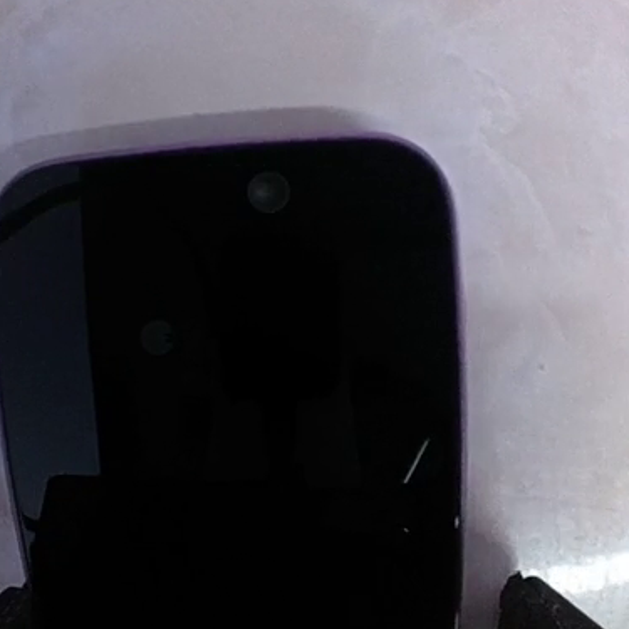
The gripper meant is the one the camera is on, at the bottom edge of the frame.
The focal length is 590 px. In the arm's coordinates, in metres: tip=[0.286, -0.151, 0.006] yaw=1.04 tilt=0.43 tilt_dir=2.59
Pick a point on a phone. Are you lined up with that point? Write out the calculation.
Phone: at (227, 331)
Where the gripper would land: (272, 621)
Offset right in the picture ≈ -0.005 m
Offset up in the picture ≈ 0.050 m
Picture right, in the arm's axes = (cos(yaw), sin(yaw)) = (cos(1.04), sin(1.04)) = (0.506, 0.862)
Picture up, in the arm's axes = (-sin(yaw), cos(yaw)) = (-0.862, 0.506)
Move = offset right * picture right + offset up * picture up = -0.005 * (0.506, 0.862) + 0.050 * (-0.862, 0.506) = (-0.046, 0.021) m
Goal = tip + move = (0.286, -0.151) + (-0.046, 0.021) = (0.240, -0.130) m
Distance to move = sqrt((-0.046)^2 + 0.021^2) = 0.051 m
Lined up (within 0.02 m)? 0.051 >= 0.02, so no
